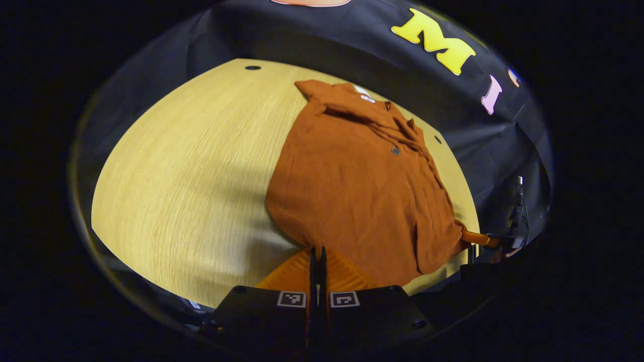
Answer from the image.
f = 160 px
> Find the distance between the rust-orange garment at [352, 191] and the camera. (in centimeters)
25.1 cm or so.
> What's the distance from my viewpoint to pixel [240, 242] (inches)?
Estimated at 6.2 in.
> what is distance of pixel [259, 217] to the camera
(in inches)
Roughly 7.1 in from the viewpoint.
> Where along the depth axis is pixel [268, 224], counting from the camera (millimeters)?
It's 181 mm away.
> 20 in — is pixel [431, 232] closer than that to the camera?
Yes.
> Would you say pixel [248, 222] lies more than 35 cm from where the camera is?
No.
